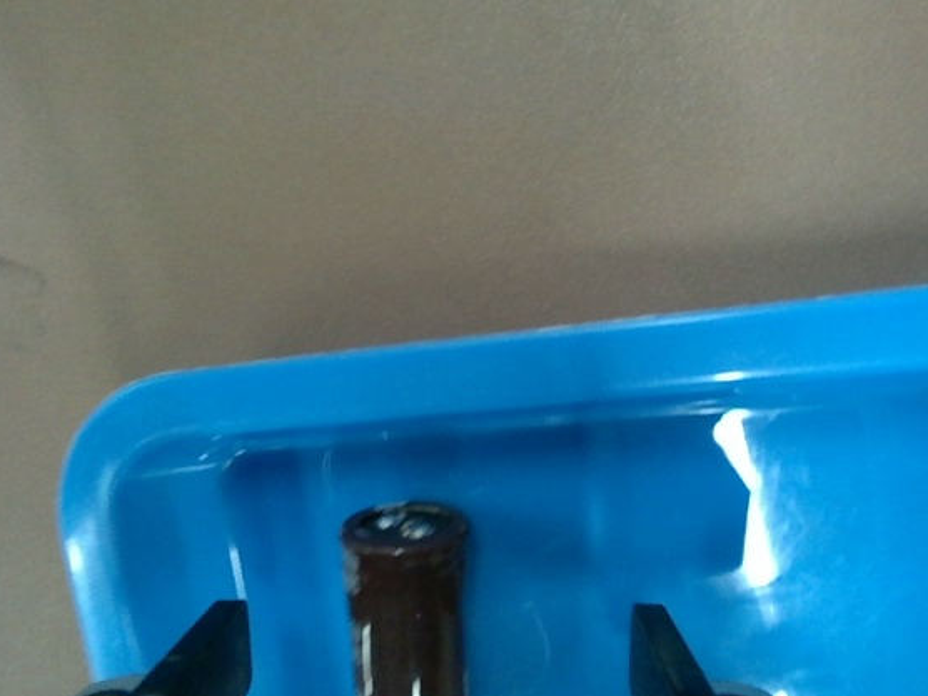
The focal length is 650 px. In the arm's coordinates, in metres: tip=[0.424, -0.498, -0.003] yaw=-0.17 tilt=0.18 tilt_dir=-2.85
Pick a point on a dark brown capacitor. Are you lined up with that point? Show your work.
Dark brown capacitor: pixel (411, 638)
Going straight down, the gripper lands at: (440, 638)
Gap right in the picture ~ -0.001 m
Gap up in the picture ~ 0.014 m
Picture right, in the arm's axes = (cos(yaw), sin(yaw)) = (cos(-0.17), sin(-0.17)) = (0.986, -0.169)
Picture up, in the arm's axes = (-sin(yaw), cos(yaw)) = (0.169, 0.986)
Move = gap right * picture right + gap up * picture up = -0.001 * (0.986, -0.169) + 0.014 * (0.169, 0.986) = (0.001, 0.014) m
Target = tip + move = (0.424, -0.498) + (0.001, 0.014) = (0.425, -0.484) m
Length of the move = sqrt(0.001**2 + 0.014**2) = 0.014 m
Lined up (within 0.02 m)? 0.014 < 0.02, so yes
